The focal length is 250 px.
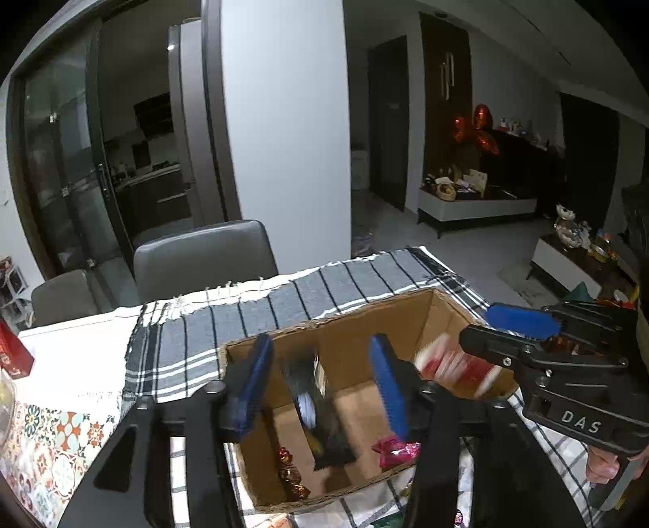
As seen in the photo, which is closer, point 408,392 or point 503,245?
point 408,392

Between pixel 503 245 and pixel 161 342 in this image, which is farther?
pixel 503 245

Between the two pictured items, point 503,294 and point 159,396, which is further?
point 503,294

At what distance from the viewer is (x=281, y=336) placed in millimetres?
220

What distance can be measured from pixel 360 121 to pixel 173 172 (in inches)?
100.06

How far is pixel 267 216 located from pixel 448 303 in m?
1.153

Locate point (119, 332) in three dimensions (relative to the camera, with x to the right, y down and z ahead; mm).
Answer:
(-457, 126, 416)

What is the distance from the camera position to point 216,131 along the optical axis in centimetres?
94.2

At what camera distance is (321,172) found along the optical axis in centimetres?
121.1

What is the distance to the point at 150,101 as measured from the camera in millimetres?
2017

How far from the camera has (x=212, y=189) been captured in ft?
3.929

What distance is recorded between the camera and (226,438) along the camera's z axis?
60 mm

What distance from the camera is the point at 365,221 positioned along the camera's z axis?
252.5 cm

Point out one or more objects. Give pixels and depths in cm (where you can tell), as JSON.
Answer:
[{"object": "open cardboard box", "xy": [349, 349], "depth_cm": 26.6}, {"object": "black cracker packet", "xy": [314, 410], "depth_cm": 11.3}, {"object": "pink wrapped sweet", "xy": [396, 449]}]

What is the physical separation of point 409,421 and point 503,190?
3311mm

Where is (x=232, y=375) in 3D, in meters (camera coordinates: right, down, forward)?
(-0.034, 0.037, 0.084)

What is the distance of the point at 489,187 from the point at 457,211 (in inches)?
31.65

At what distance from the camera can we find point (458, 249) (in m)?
2.016
